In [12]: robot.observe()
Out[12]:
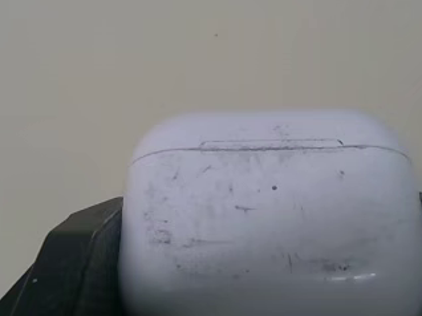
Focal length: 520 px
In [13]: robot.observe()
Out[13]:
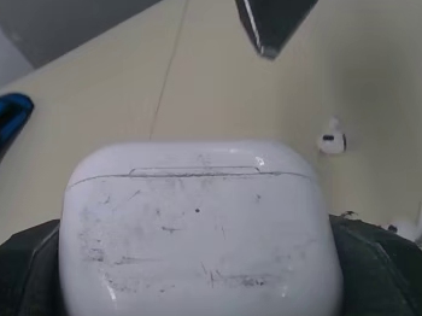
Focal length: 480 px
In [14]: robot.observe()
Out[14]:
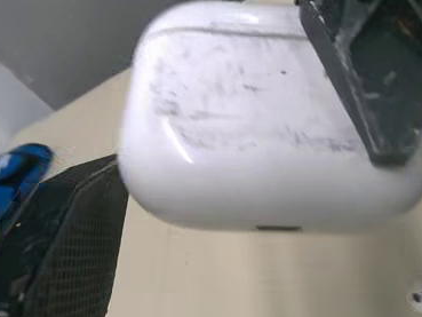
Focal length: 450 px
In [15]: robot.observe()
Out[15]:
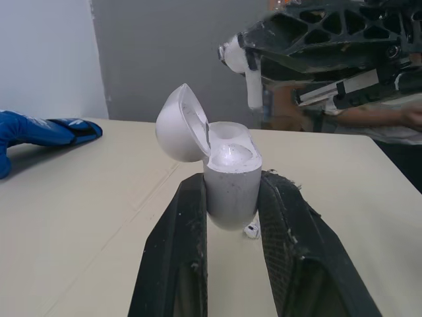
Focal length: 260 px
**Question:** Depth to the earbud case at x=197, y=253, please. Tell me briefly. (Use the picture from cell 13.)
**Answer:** Around 3.1 inches.

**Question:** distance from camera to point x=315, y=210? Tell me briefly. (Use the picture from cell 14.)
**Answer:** That's 3.0 inches.

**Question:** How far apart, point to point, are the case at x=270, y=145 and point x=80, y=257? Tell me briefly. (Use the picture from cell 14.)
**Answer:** 1.4 inches or so.

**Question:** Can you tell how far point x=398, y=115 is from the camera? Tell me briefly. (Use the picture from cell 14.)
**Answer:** Estimated at 2.7 inches.

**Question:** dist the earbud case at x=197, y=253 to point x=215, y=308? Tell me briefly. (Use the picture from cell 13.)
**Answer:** I get 0.4 inches.

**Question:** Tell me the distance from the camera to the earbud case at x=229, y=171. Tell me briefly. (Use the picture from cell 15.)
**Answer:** Around 3.2 inches.

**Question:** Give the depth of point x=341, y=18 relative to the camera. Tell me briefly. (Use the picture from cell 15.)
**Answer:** Maybe 3.3 inches.

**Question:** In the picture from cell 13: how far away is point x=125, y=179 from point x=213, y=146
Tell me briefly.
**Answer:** They're about 0.7 inches apart.

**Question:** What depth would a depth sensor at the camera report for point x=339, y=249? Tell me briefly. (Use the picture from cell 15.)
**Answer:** Estimated at 2.4 inches.

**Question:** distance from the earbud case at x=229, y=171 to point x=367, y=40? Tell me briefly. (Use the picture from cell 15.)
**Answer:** Around 2.6 inches.

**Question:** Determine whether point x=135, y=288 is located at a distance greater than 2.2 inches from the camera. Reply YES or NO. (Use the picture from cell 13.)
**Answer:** YES.

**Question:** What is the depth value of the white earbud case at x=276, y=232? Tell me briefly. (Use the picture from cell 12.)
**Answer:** Looks like 3.0 inches.

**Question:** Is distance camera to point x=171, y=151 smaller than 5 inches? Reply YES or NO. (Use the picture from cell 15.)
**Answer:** YES.

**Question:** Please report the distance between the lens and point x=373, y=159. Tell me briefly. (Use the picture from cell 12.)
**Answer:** 3.2 inches.

